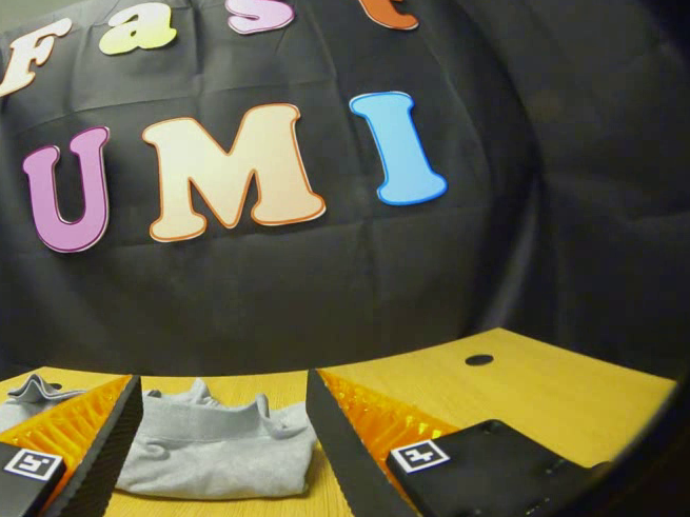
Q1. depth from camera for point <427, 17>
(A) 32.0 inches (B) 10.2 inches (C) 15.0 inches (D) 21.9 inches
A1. (A)

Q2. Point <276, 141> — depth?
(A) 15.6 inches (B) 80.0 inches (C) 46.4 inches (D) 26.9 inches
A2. (D)

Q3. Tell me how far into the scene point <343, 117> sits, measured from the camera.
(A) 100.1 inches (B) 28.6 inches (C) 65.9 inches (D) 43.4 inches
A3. (B)

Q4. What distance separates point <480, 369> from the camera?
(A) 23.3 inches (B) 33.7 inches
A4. (A)

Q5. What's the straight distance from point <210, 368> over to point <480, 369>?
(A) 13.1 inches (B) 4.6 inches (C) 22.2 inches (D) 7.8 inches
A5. (C)

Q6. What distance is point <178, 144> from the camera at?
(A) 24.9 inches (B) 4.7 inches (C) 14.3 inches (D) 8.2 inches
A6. (A)

